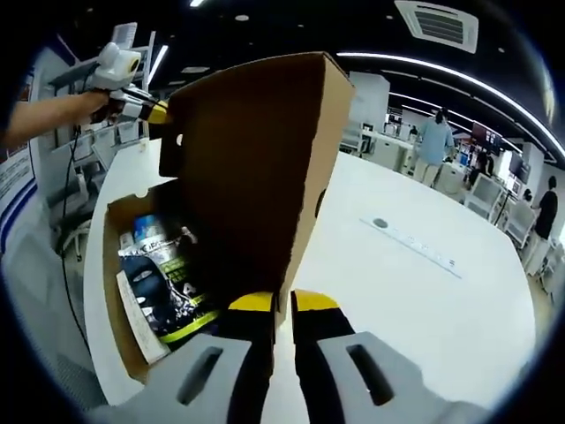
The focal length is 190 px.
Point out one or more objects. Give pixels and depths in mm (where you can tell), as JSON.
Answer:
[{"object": "brown cardboard shoe box", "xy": [110, 291]}, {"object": "tabletop", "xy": [415, 300], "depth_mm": 214}, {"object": "small round fitting", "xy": [380, 223], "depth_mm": 402}]

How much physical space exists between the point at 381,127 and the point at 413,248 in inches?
215.79

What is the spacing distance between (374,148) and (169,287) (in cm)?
321.4

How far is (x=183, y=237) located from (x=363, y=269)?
0.929ft

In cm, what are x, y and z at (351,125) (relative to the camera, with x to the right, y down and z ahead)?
(122.5, -148.7, 294.6)

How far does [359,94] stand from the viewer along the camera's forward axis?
171.49 inches

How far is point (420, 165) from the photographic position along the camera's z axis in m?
2.003

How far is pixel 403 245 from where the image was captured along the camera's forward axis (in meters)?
0.334

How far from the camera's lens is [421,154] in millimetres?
1922

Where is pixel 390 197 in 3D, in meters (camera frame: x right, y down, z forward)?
(0.350, -0.037, 0.536)

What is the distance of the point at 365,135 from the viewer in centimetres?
290.9

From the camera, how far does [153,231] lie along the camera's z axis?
0.240 m

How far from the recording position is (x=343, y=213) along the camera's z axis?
428 mm

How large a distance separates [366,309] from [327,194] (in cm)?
34.6

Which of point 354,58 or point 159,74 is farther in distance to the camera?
point 159,74

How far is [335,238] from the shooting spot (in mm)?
345

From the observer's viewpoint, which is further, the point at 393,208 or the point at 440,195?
the point at 440,195

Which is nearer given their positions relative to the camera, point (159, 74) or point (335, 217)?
point (335, 217)
